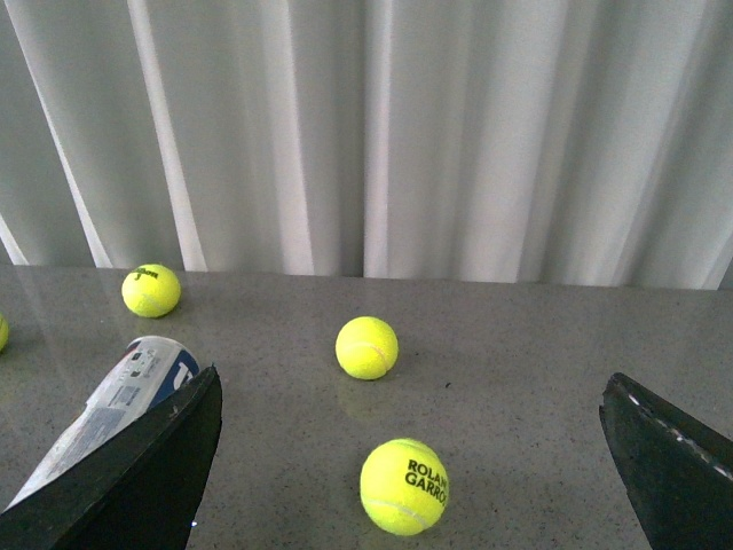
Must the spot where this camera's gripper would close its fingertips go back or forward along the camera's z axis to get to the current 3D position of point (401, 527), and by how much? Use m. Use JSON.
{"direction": "forward", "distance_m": 0.219}

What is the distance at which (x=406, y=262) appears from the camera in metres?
0.70

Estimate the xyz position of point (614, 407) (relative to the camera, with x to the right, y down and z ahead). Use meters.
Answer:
(0.052, 0.027, 0.095)

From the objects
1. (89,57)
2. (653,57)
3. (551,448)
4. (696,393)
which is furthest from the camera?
(89,57)

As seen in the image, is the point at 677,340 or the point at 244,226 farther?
the point at 244,226

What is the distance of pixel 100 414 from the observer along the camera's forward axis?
336mm

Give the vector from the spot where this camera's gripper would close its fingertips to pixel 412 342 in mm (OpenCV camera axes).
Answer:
(49, 54, 468)

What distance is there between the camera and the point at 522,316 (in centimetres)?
62.2

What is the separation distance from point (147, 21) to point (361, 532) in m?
0.57

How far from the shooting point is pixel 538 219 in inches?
26.45

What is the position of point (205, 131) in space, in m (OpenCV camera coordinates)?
(-0.218, -0.202, 0.613)

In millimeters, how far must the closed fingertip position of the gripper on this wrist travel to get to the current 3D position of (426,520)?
265

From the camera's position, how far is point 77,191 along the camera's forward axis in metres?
0.64

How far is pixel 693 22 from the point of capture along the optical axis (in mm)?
502

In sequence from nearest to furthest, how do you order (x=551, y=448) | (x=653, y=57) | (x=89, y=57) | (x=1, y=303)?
1. (x=551, y=448)
2. (x=653, y=57)
3. (x=89, y=57)
4. (x=1, y=303)

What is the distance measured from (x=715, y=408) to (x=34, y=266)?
3.113ft

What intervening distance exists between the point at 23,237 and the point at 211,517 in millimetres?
580

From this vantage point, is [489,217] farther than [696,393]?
Yes

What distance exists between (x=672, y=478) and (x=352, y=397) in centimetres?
41.7

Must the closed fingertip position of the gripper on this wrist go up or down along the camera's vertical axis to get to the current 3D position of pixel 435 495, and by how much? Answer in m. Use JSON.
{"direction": "down", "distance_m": 0.130}

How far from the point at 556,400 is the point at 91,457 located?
489 millimetres

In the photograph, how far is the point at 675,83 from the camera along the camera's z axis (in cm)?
53.7

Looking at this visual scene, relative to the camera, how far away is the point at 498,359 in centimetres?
54.2

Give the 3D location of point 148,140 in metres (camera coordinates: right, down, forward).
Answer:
(-0.310, -0.199, 0.642)

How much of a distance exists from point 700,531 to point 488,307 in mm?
579

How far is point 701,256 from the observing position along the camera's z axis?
0.67 meters

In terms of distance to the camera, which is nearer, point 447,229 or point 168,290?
point 168,290
